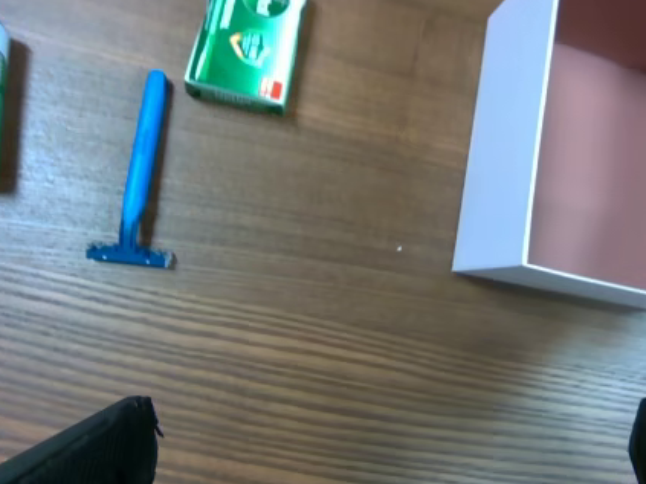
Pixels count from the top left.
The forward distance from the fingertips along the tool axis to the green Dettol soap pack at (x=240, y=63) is 22.9 cm.
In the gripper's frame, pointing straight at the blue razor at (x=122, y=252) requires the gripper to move down.
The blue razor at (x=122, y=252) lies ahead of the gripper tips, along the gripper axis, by 17.3 cm.
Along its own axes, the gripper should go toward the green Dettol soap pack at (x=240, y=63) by 8.9 cm to the left and 4.2 cm up.
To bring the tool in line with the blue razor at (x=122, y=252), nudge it left.
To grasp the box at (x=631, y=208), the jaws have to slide right.
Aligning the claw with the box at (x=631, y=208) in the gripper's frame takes 18.2 cm to the right and 6.9 cm down.
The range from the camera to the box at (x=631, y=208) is 38.1 cm.
